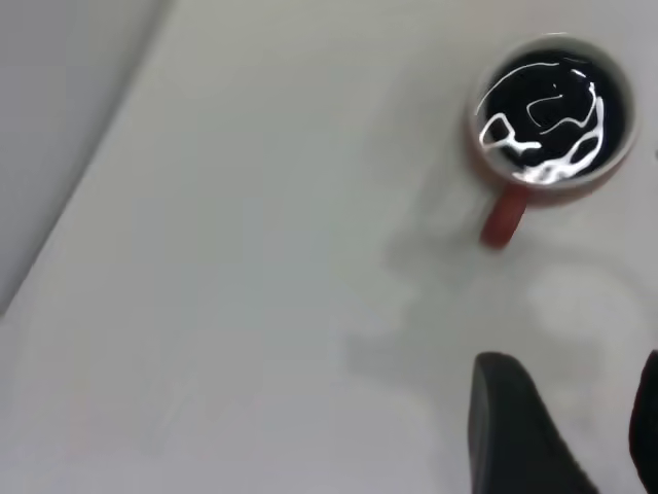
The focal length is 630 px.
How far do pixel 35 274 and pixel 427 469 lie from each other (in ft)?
1.154

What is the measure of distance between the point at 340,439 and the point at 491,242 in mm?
193

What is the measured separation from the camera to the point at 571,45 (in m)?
0.382

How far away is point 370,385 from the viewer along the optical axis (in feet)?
1.518

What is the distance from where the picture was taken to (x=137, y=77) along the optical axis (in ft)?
1.656

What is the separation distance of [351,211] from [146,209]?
0.548ft

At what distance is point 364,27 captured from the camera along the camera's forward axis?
0.460m

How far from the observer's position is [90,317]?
20.35 inches

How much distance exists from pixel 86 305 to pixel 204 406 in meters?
0.128

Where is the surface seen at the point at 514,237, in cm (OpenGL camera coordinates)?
(12.3, 1.2, -43.6)

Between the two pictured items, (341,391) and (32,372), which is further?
(32,372)

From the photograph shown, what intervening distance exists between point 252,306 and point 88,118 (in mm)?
202

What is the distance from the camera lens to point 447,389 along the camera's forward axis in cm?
45.0

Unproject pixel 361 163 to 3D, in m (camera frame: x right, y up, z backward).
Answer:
(0.019, 0.067, -0.461)

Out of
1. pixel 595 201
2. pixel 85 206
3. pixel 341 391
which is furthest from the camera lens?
pixel 85 206

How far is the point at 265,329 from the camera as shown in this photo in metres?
0.482

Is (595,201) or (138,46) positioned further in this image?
(138,46)

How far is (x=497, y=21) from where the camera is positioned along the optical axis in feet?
1.436

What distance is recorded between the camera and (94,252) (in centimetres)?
51.5

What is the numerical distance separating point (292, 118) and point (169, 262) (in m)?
0.150

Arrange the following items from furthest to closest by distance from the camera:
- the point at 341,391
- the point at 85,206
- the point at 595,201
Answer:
the point at 85,206
the point at 341,391
the point at 595,201

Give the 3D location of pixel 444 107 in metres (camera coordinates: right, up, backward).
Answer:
(0.077, 0.104, -0.447)

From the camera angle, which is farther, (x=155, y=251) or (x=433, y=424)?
(x=155, y=251)
